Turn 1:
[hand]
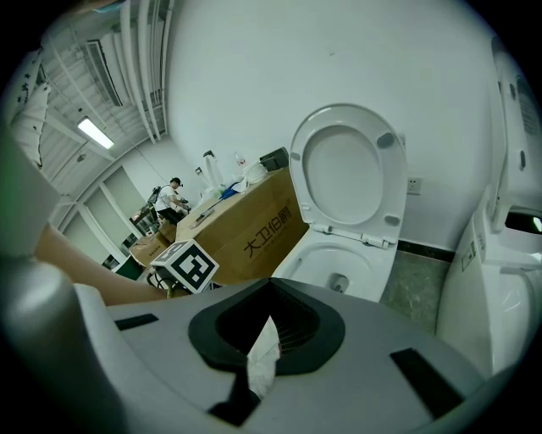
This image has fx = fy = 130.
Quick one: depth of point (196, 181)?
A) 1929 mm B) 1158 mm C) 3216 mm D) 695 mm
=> C
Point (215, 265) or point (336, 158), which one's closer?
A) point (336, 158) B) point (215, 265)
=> B
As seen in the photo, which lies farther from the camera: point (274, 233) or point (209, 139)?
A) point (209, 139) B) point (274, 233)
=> A
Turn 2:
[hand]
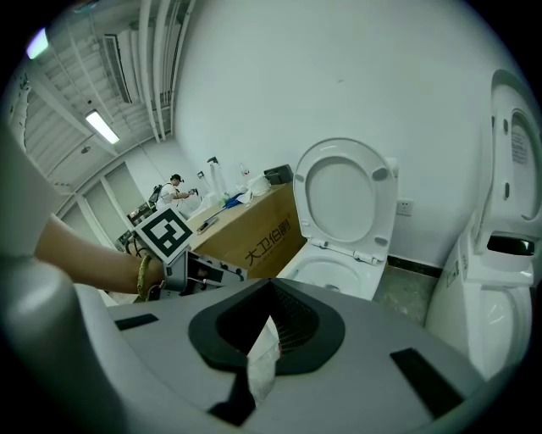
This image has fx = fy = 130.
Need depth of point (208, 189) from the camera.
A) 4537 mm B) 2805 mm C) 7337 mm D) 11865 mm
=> B
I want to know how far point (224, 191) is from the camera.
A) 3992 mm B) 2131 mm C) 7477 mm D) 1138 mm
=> D
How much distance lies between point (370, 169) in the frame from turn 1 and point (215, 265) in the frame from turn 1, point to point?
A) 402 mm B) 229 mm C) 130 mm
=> A
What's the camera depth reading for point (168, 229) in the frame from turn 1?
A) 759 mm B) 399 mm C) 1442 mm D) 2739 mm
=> D
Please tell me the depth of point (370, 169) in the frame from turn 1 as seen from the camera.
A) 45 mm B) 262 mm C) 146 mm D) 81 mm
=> B
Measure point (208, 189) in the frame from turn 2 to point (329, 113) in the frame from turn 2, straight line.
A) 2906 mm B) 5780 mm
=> A
